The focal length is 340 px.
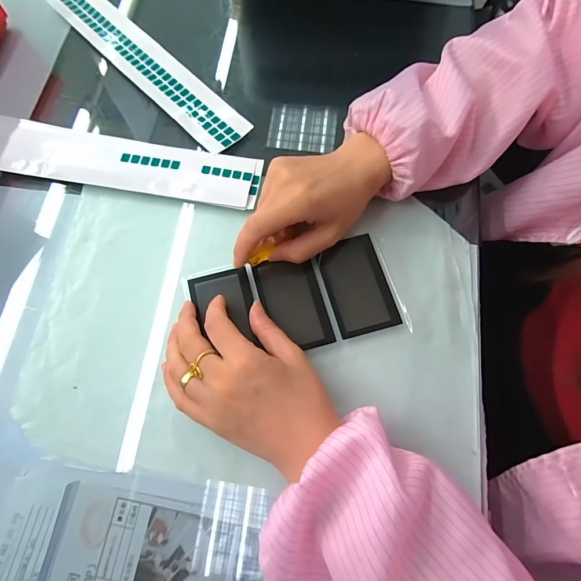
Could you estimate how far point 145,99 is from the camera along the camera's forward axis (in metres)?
0.347

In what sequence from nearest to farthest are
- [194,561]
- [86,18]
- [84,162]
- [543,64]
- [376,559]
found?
[376,559]
[194,561]
[543,64]
[84,162]
[86,18]

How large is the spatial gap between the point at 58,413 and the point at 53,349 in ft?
0.173

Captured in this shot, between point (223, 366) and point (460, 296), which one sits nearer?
point (223, 366)

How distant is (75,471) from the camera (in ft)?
0.834

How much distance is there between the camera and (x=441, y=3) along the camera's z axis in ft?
1.301

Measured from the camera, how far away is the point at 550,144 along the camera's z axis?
0.338 m

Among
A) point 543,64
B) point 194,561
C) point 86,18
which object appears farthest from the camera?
point 86,18

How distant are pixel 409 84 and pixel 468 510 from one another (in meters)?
0.301

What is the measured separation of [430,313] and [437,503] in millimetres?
144

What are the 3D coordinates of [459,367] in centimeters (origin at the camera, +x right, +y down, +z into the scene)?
(13.5, 6.2, 28.4)

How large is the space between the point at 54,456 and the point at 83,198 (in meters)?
0.227

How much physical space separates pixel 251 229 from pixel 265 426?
0.137m

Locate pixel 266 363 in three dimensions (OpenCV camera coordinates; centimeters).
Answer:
(-1.7, 4.8, 22.4)

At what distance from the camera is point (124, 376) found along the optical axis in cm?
28.0

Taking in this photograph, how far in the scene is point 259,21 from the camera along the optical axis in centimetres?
42.0

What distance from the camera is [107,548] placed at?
0.241m

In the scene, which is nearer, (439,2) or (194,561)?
(194,561)

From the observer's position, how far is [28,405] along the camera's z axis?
0.873ft

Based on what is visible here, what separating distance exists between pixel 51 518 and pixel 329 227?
0.999ft

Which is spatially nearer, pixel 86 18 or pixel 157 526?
pixel 157 526

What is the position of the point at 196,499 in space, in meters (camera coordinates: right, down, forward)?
(-0.071, 0.156, 0.252)

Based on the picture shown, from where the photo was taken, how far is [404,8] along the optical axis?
400 mm
